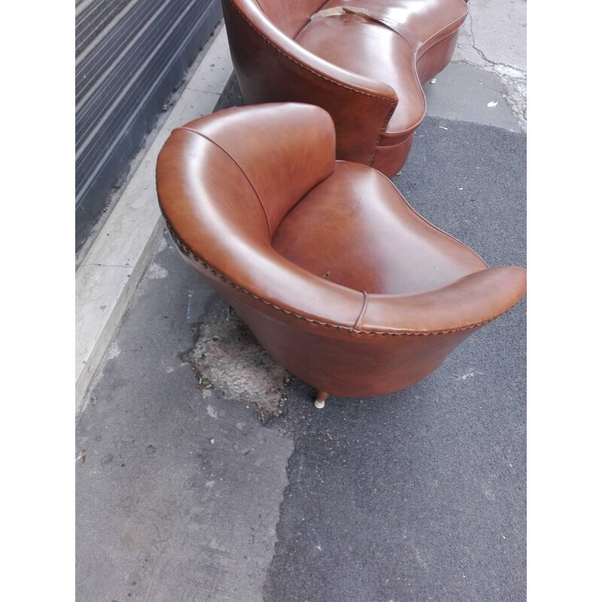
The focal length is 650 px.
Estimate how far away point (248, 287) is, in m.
1.13
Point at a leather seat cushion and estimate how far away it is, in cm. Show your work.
Pixel: (369, 238)
Opposite edges: (290, 212), (485, 268)
Apparent size = √((485 - 290)² + (268 - 212)²) = 203 px
Actual size ≈ 50.4 cm
Depth = focal length · actual size / apparent size = 650 · 50.4 / 203 = 161.4 cm
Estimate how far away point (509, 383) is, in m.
1.85
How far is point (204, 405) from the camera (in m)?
1.69
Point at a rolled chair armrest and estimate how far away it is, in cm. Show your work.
Pixel: (448, 303)
Opposite edges: (359, 324), (526, 285)
Apparent size = √((526 - 359)² + (324 - 285)²) = 171 px
Actual size ≈ 31.9 cm
Depth = focal length · actual size / apparent size = 650 · 31.9 / 171 = 121.3 cm
